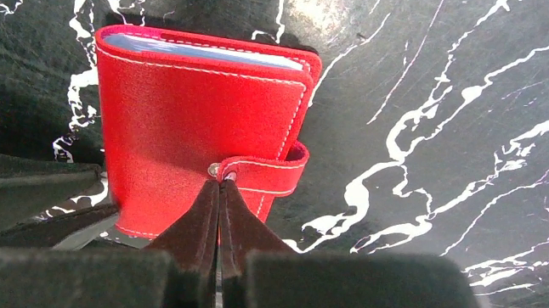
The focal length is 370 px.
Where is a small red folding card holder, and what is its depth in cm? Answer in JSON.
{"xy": [204, 94], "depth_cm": 12.9}
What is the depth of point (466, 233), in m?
0.206
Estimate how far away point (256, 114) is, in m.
0.133
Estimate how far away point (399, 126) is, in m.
0.155
